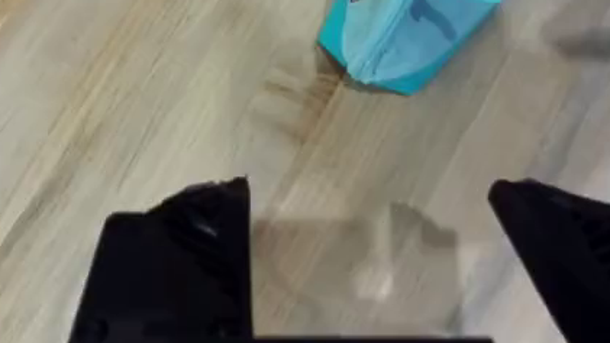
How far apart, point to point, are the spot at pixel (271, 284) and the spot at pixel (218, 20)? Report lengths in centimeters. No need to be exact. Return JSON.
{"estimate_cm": 19}
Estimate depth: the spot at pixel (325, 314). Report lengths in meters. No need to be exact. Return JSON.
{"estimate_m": 0.34}
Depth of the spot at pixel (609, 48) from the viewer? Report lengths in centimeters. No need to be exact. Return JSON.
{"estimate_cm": 39}
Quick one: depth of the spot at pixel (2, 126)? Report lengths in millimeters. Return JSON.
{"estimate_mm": 343}
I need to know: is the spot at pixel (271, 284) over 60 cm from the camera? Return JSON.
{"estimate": false}
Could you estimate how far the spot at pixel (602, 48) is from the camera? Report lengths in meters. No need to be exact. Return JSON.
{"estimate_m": 0.39}
